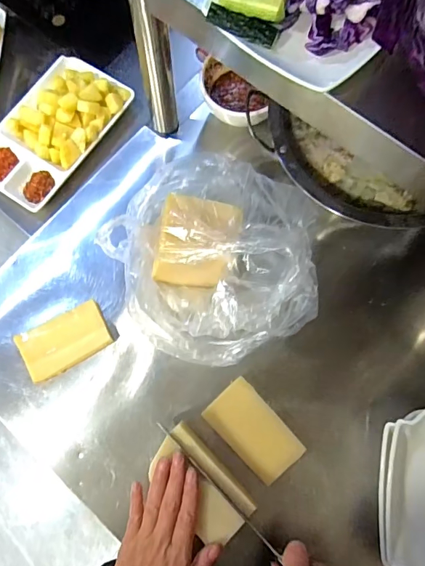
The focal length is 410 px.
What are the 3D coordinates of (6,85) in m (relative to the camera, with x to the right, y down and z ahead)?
(-0.329, -0.313, 0.675)

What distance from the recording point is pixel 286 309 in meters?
0.419

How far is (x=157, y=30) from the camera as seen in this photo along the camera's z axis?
17.83 inches

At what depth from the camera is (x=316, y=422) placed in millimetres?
467

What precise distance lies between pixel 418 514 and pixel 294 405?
159 mm

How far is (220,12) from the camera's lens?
1.109 feet

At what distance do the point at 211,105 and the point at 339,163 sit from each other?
0.181 meters

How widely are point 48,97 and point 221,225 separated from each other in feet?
1.178

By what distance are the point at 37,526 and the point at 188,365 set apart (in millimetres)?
959

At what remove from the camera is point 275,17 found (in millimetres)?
322

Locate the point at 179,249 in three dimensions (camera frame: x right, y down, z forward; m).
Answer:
(-0.034, -0.032, 0.417)

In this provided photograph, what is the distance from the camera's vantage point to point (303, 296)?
16.42 inches

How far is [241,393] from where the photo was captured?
0.466 meters

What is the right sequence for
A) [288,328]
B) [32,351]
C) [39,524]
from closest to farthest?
1. [288,328]
2. [32,351]
3. [39,524]

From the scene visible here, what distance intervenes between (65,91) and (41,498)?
105.9 centimetres

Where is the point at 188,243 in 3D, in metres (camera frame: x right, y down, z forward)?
(-0.024, -0.038, 0.419)

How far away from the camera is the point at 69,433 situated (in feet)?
3.780

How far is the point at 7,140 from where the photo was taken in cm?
60.7

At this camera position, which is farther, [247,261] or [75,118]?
[75,118]

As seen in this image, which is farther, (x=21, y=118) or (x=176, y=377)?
(x=21, y=118)

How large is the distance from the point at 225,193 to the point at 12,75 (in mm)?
437

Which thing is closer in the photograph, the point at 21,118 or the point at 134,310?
the point at 134,310

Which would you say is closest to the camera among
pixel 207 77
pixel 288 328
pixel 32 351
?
pixel 288 328
